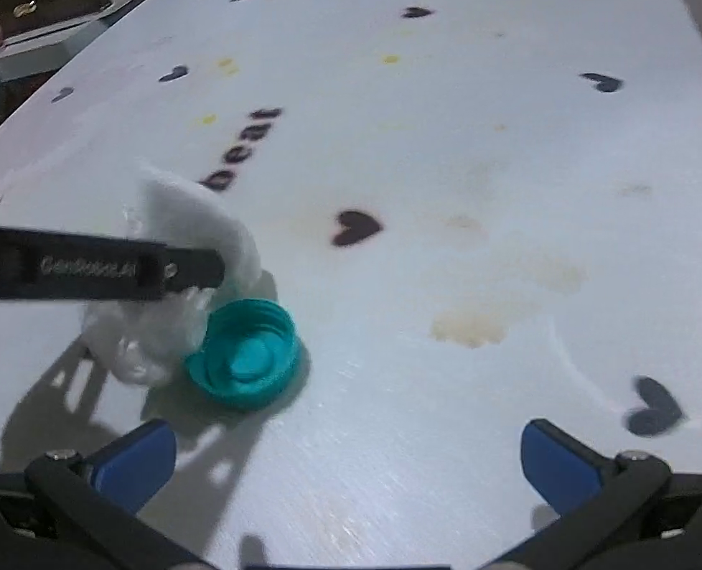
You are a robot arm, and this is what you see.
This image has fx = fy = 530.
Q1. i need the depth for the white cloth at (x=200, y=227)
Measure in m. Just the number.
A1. 0.209

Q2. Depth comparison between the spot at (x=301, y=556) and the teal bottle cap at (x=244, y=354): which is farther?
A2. teal bottle cap at (x=244, y=354)

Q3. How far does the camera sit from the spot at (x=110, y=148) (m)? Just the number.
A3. 0.391

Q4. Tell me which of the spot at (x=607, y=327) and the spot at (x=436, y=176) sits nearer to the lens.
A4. spot at (x=607, y=327)

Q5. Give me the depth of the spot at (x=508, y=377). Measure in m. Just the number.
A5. 0.214

